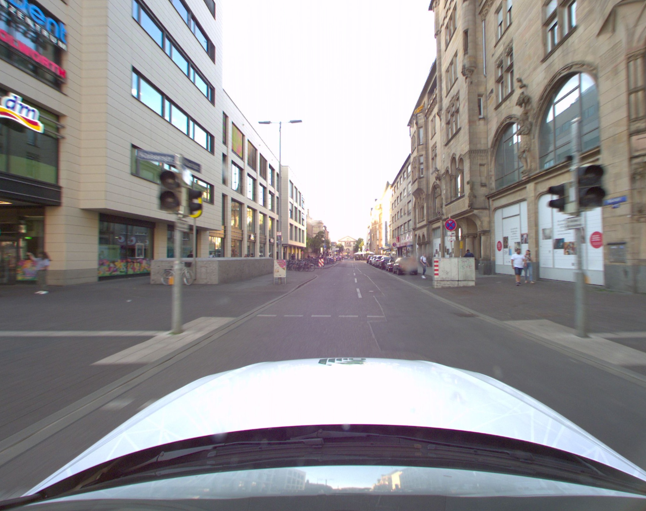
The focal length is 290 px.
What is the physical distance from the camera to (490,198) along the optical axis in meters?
18.4

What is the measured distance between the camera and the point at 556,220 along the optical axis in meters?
12.8

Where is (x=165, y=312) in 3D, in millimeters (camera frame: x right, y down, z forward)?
(-4460, 1590, 8579)

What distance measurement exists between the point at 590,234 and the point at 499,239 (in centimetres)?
713

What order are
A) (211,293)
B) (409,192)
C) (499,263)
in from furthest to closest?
(409,192), (499,263), (211,293)

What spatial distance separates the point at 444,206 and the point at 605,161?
47.9ft

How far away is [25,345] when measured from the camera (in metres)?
5.75

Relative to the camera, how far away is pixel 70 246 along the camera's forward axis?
14581mm

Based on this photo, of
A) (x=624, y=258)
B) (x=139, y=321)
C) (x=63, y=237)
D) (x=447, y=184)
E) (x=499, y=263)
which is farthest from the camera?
(x=447, y=184)

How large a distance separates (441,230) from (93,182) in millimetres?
27517

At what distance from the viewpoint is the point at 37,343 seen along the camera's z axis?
19.1 feet

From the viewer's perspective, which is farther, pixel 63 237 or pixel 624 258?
pixel 63 237

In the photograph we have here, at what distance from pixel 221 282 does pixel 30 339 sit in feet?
30.9

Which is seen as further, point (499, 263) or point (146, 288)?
point (499, 263)

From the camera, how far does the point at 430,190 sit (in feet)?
108

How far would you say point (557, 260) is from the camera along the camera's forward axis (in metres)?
12.8

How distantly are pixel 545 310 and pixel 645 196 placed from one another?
5.28 meters

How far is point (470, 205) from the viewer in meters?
18.6

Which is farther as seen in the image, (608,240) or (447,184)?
(447,184)

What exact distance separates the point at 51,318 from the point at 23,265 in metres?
9.90

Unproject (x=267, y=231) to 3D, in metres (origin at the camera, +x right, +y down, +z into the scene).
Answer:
(-8.82, -3.89, 47.62)

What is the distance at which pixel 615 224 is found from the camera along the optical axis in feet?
30.5

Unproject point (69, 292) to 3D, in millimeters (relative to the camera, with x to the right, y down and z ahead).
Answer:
(-11011, 1567, 13356)
